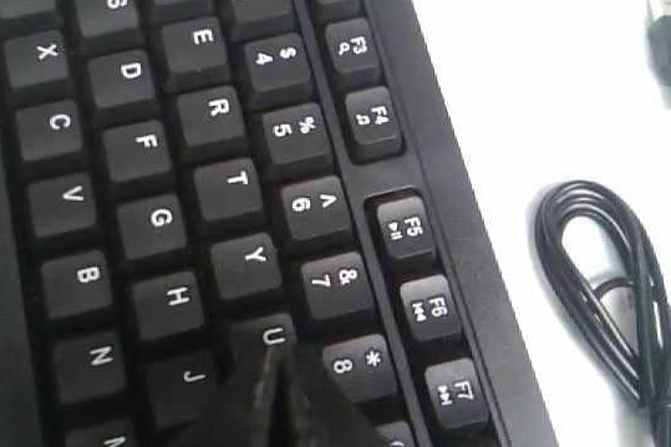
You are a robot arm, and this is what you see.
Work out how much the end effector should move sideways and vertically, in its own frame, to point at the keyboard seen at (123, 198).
3.6 centimeters to the left, 3.4 centimeters up.

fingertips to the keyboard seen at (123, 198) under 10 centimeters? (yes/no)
Yes.

